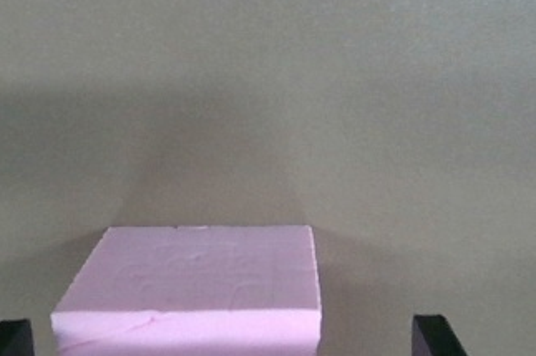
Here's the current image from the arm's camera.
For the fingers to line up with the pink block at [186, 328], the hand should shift 0.7cm to the left.
